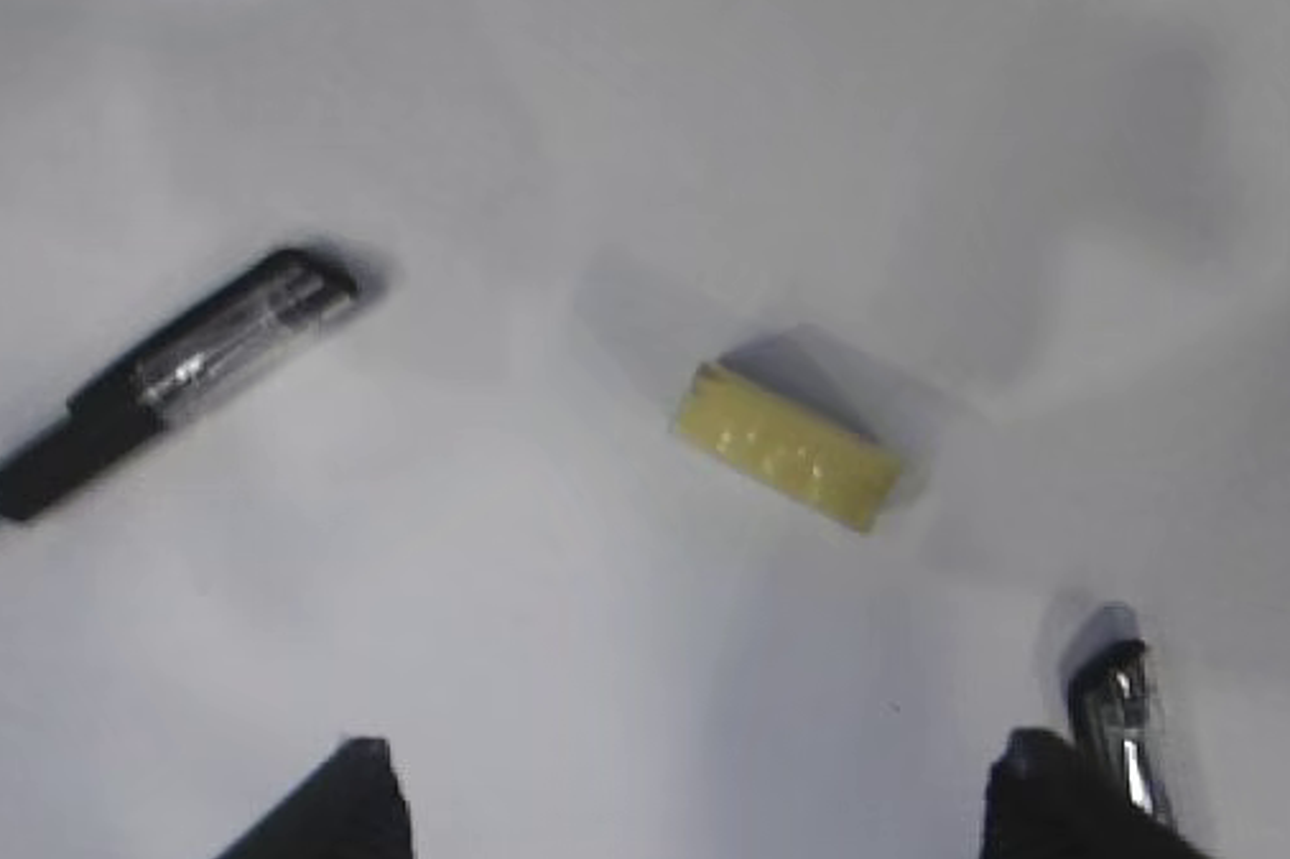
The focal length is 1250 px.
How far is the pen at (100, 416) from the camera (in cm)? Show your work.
True size ≈ 1.3 cm
Endpoints: (81, 388), (127, 456)
Size in pixels = √((127 - 81)² + (456 - 388)²) = 82 px
Distance = focal length · true size / size in pixels = 1250 · 1.3 / 82 = 19.8 cm
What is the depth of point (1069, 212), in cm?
18.9
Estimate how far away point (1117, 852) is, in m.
0.092
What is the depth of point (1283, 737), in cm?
20.0
